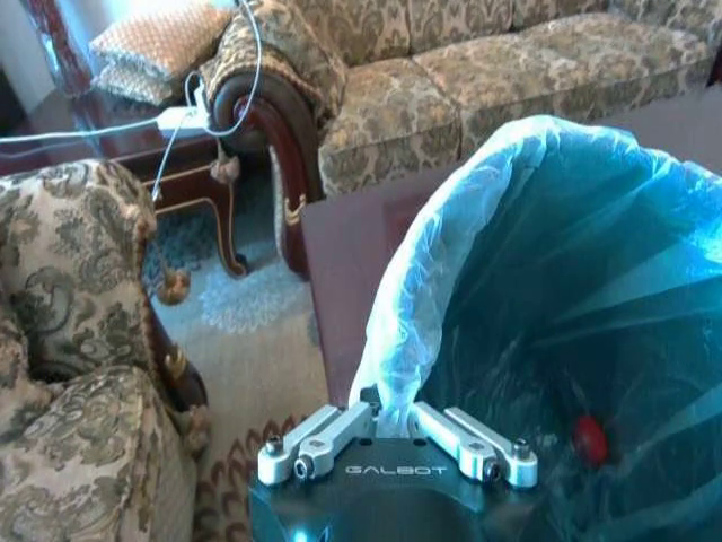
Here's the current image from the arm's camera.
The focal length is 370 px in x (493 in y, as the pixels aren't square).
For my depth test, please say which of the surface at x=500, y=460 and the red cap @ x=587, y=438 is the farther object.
red cap @ x=587, y=438
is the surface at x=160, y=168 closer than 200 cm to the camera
Yes
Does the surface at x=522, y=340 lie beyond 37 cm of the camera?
No
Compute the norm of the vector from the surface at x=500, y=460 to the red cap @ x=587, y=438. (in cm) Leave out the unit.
20.3
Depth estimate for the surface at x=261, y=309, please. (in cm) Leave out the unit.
138.1
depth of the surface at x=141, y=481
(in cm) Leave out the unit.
62.0
